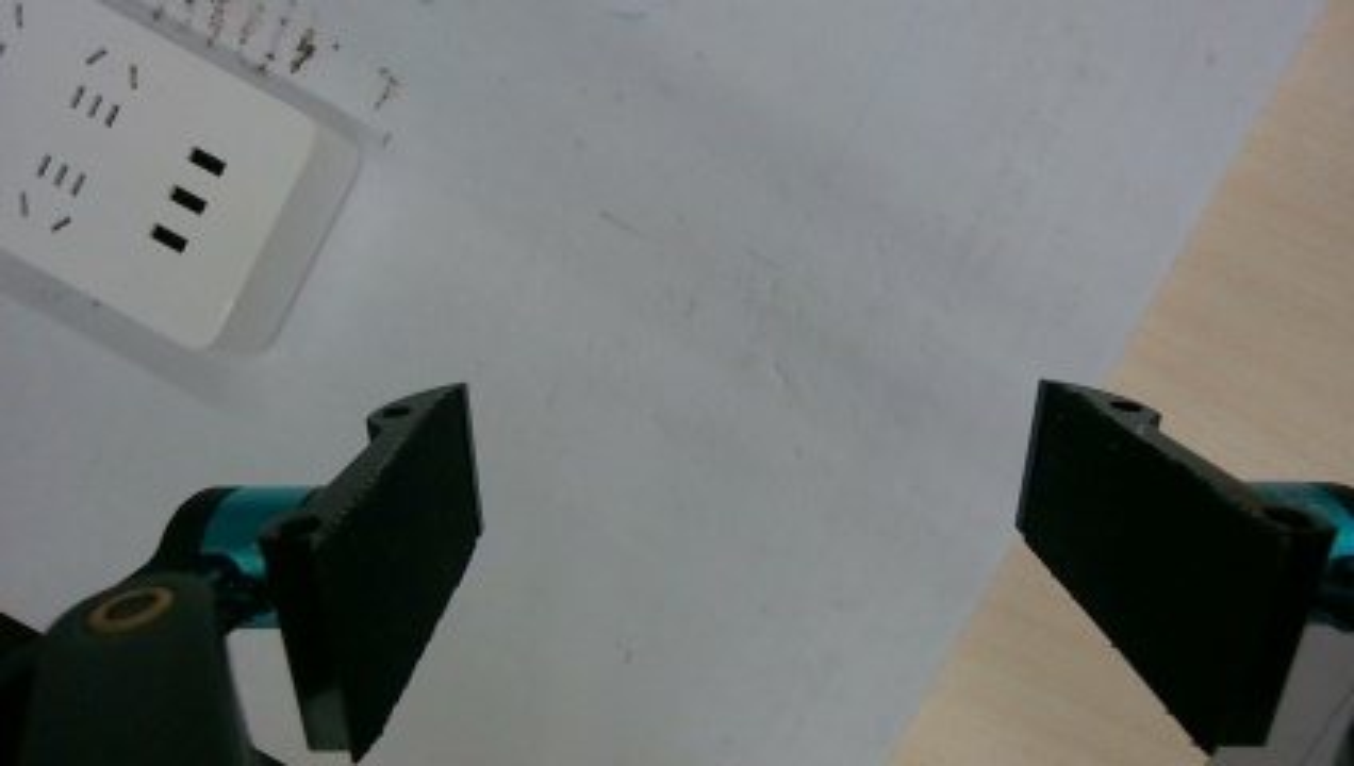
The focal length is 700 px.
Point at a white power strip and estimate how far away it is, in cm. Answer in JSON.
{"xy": [177, 183], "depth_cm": 22.1}
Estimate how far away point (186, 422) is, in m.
0.254
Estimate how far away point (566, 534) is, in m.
0.251
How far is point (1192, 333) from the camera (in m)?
0.252
